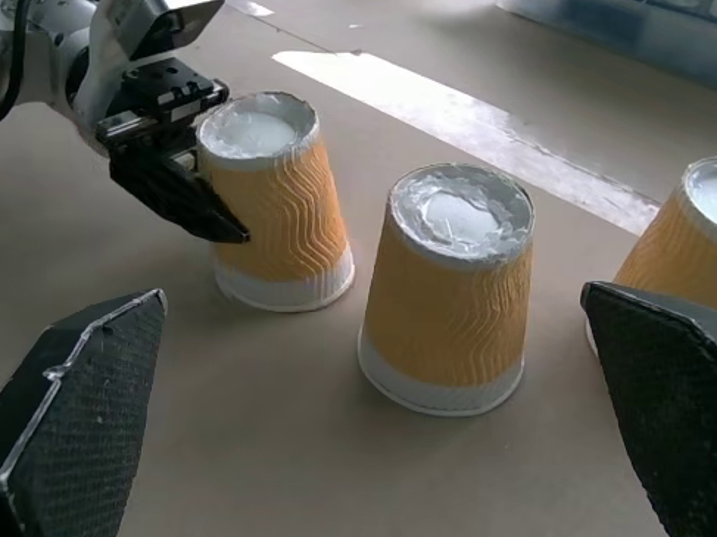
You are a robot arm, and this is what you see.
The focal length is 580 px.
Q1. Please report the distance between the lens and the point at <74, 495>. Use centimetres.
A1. 6.5 cm

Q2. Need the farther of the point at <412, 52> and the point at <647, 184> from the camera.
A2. the point at <412, 52>

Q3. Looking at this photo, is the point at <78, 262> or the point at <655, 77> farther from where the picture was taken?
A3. the point at <655, 77>

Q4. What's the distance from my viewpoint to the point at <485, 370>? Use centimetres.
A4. 23.8 cm

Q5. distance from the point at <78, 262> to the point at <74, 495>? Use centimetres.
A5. 27.4 cm

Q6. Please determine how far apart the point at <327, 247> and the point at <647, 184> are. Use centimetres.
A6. 20.9 cm

